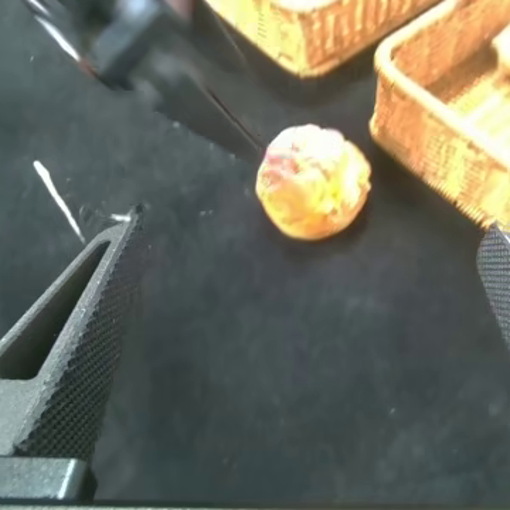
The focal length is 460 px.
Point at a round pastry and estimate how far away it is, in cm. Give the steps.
Position in the image: (313, 182)
Edges: (277, 227), (345, 138)
Span in pixels = √((345 − 277)² + (227 − 138)²) = 112 px
True span ≈ 7.6 cm
Distance = focal length × true span ÷ span in pixels = 460 × 7.6 ÷ 112 = 31.2 cm
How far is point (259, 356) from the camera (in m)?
0.29
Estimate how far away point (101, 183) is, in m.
0.38
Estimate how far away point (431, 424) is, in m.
0.26
